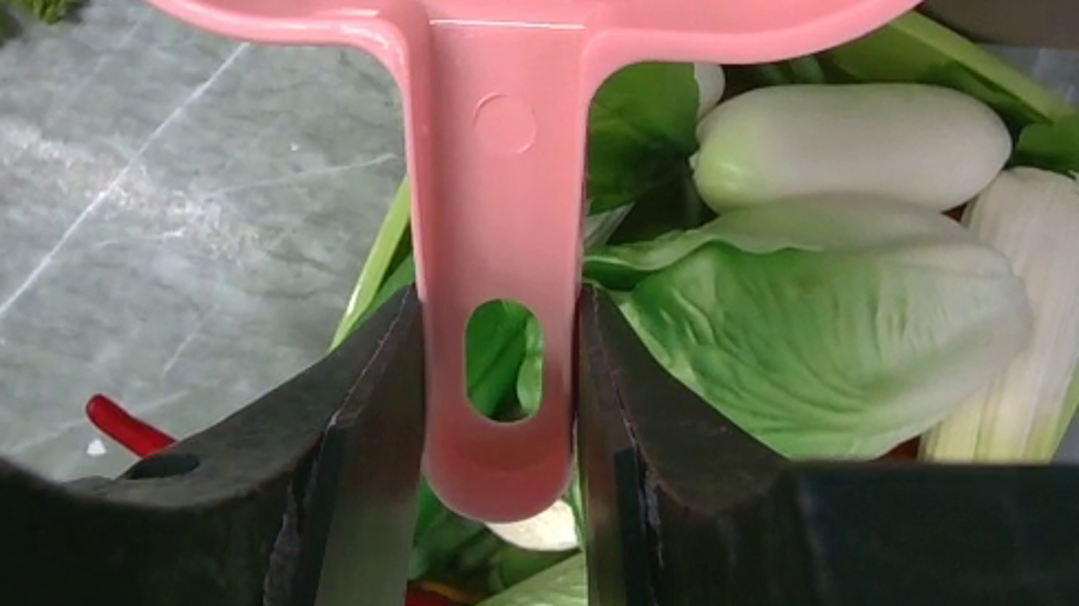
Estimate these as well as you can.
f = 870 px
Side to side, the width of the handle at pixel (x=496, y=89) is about 2.4 cm.
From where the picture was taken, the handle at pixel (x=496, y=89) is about 12.2 cm away.
